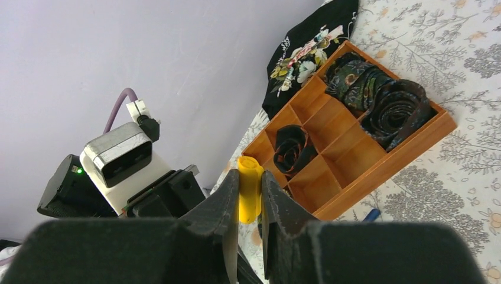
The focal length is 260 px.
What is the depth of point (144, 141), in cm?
19.4
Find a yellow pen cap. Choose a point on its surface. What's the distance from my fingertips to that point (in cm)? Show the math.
Where the fingertips would meet: pixel (251, 175), depth ≈ 14.9 cm
Yellow pen cap: pixel (250, 190), depth ≈ 14.5 cm
Forward = object depth − fingertip depth = 14.5 − 14.9 = -0.4 cm
Right of the fingertips ≈ 0.0 cm
Down from the fingertips ≈ 0.9 cm
Distance = √(forward² + right² + down²) = √((-0.4)² + 0.0² + 0.9²) = 1.0 cm
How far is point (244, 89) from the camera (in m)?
0.753
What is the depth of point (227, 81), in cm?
72.0
